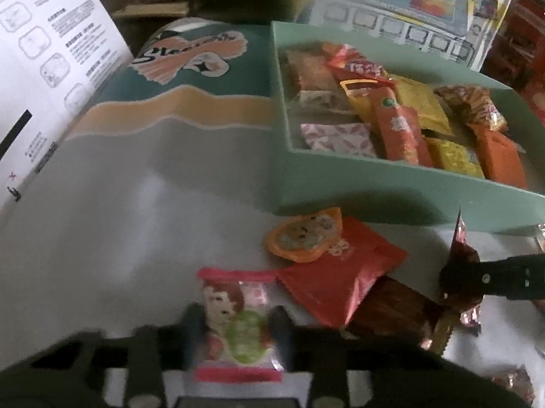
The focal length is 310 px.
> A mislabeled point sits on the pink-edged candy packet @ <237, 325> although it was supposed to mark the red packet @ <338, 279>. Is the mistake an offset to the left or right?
left
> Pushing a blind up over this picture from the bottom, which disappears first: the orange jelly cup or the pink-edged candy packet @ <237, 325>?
the pink-edged candy packet
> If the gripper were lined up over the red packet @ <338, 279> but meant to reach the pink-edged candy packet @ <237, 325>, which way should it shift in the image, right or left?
left
